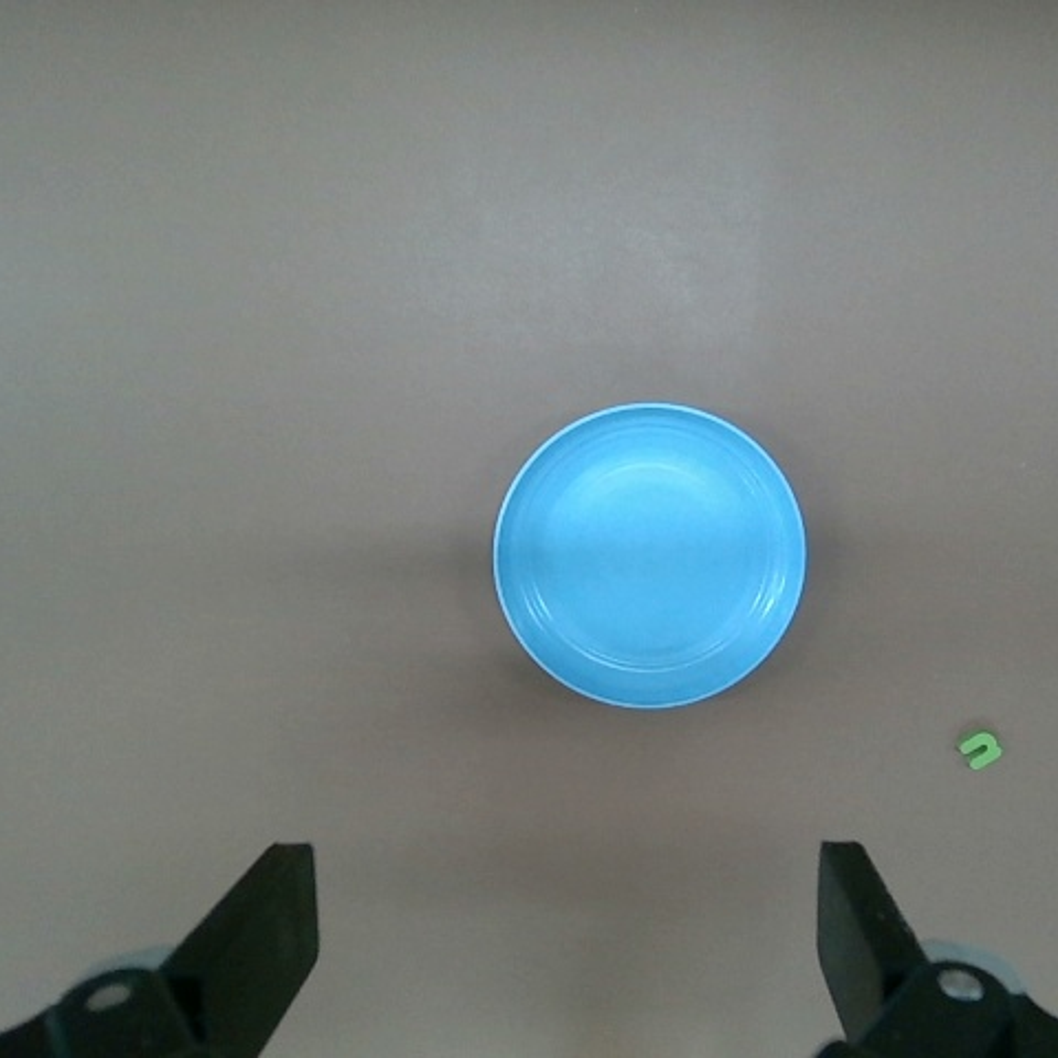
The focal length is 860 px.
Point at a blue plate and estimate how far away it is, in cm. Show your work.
Location: (649, 534)
Opposite edges: (494, 555), (805, 555)
Apparent span = 805 − 494 = 311 px
Physical span ≈ 19.7 cm
Distance = focal length × physical span ÷ apparent span = 860 × 19.7 ÷ 311 = 54.5 cm
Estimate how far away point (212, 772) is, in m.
0.59
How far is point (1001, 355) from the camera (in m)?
0.54
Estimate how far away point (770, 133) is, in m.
0.52
